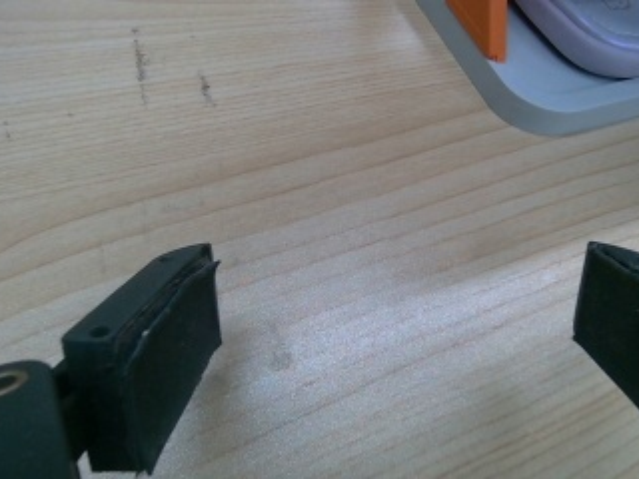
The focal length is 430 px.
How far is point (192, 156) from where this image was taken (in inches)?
5.60

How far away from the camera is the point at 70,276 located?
0.399ft

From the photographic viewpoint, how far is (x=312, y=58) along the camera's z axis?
0.167 metres

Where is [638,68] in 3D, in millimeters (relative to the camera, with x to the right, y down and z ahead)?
(117, -63, 150)

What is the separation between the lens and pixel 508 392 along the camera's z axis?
11.1 cm

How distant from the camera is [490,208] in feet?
0.453

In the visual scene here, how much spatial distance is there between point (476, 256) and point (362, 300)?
39mm

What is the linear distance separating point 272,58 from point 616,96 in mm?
129

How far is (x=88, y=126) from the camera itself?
0.479 ft

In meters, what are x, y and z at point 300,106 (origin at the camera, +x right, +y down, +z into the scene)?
(-0.006, -0.047, 0.155)

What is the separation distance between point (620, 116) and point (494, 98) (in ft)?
0.166

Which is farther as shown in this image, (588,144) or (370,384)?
(588,144)

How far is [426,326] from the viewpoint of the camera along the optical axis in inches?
4.67

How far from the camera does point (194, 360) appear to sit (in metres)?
0.084

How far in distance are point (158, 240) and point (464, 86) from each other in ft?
0.408

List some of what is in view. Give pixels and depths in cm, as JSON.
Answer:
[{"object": "orange post", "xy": [480, 24], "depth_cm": 15.3}]

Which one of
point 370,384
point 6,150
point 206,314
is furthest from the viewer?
point 6,150

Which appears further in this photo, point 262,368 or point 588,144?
point 588,144
